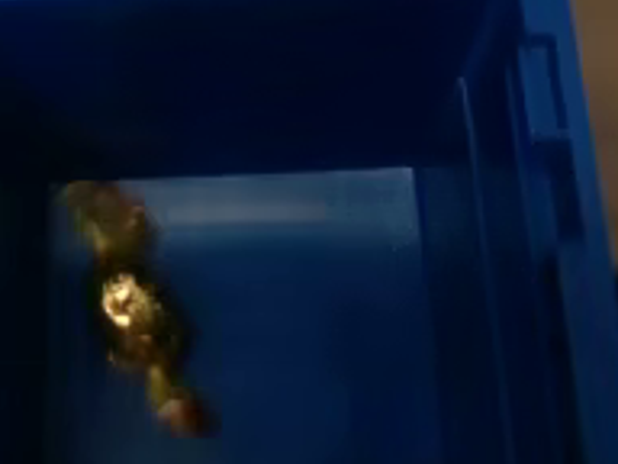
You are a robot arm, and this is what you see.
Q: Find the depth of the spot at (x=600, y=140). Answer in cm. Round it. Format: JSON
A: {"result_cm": 24}
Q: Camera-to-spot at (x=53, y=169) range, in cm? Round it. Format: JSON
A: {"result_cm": 22}
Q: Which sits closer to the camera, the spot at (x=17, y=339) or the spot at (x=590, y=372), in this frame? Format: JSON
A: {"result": "spot at (x=590, y=372)"}
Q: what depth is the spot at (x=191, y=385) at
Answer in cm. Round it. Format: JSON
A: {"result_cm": 22}
